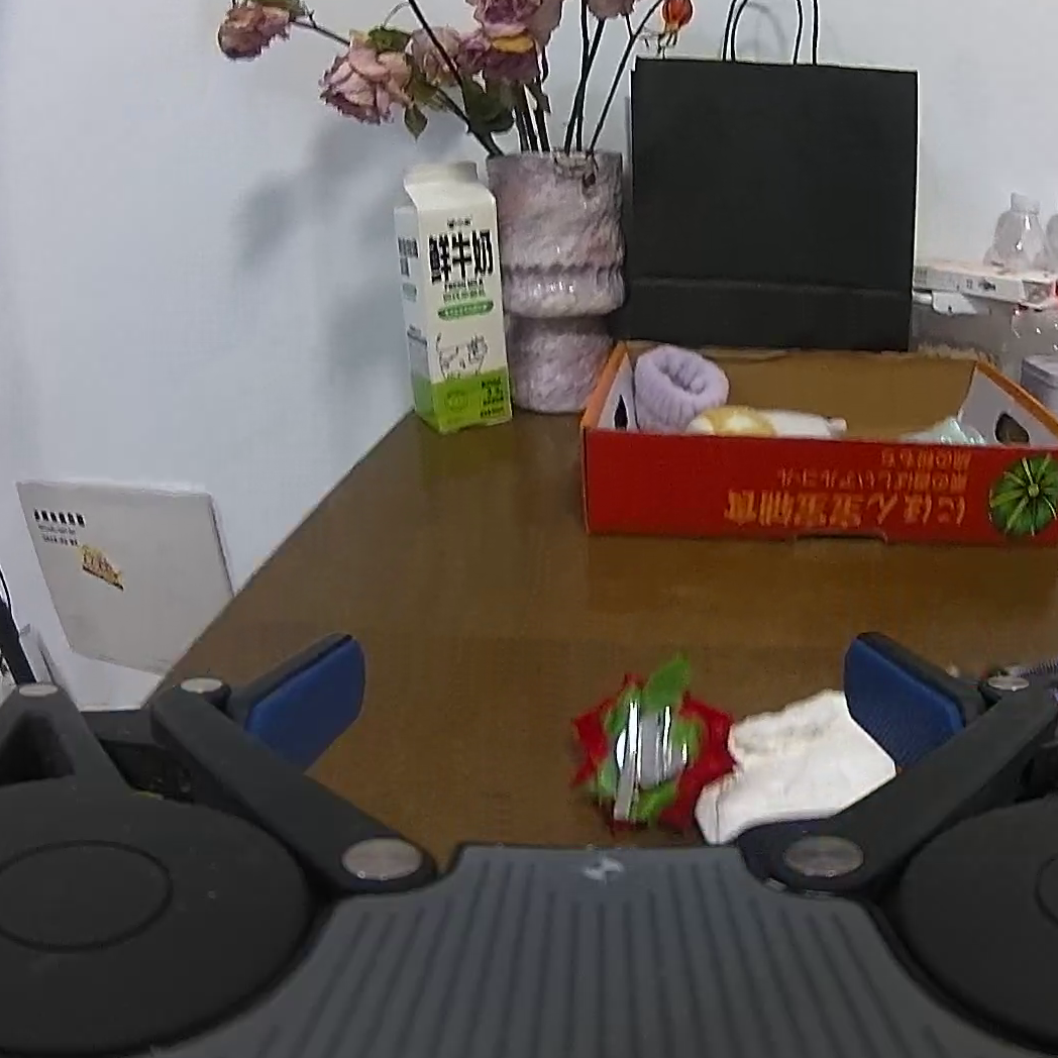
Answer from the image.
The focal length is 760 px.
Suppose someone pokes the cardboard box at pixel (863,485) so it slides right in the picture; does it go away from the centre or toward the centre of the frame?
away from the centre
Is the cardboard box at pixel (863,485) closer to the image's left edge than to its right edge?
no
